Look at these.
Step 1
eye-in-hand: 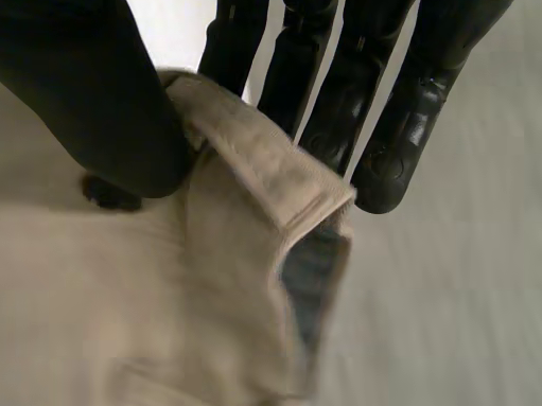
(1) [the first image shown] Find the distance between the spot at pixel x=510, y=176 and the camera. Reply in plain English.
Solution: The camera sees the spot at pixel x=510, y=176 at a depth of 55.8 cm.
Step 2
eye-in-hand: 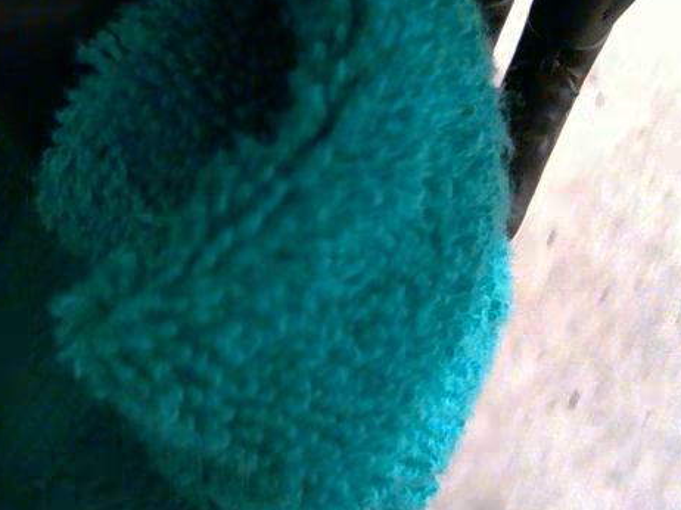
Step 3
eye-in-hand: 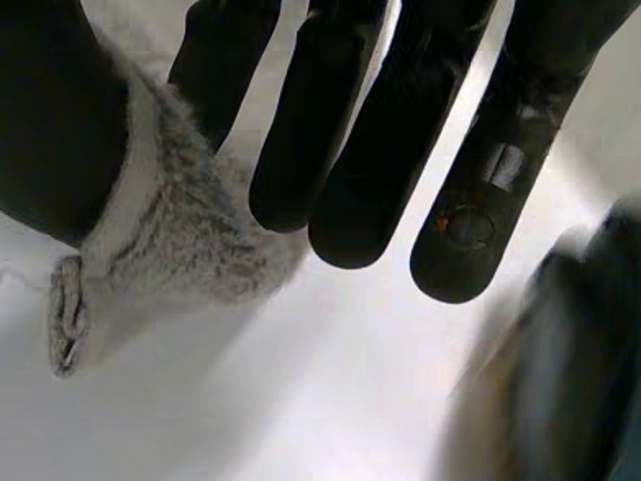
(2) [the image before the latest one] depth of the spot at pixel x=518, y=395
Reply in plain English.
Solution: Along the camera's viewing axis, the spot at pixel x=518, y=395 is 47.6 cm out.
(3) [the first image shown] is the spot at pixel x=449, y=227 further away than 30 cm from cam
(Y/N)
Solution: Y
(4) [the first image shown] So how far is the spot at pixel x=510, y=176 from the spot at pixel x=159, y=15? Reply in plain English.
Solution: In the real scene, the spot at pixel x=510, y=176 and the spot at pixel x=159, y=15 are separated by 47.6 cm, point to point.
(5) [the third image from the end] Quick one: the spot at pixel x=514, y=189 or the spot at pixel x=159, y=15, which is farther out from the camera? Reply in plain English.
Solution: Ranking the spot at pixel x=159, y=15 and the spot at pixel x=514, y=189 by depth, the farther comes out as the spot at pixel x=514, y=189.
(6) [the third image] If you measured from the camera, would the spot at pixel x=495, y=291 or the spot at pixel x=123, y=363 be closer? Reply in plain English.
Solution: Looking at the spot at pixel x=495, y=291 and the spot at pixel x=123, y=363, the camera sits closer to the spot at pixel x=123, y=363.
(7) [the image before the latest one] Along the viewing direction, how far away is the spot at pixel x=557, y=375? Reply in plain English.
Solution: The spot at pixel x=557, y=375 sits 48.0 cm from the camera.
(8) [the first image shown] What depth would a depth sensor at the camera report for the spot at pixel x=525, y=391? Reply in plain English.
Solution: The scene depth at the spot at pixel x=525, y=391 is 51.4 cm.
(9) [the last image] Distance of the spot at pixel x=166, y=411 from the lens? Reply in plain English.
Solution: Along the camera's viewing axis, the spot at pixel x=166, y=411 is 22.9 cm out.
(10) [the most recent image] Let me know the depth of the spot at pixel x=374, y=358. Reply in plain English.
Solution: The spot at pixel x=374, y=358 is at a depth of 31.8 cm.
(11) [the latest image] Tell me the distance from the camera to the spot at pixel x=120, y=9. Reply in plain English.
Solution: The z-distance from the camera to the spot at pixel x=120, y=9 is 32.9 cm.
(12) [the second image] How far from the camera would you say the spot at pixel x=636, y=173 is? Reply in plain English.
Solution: From where the picture was taken, the spot at pixel x=636, y=173 is about 52.3 cm away.
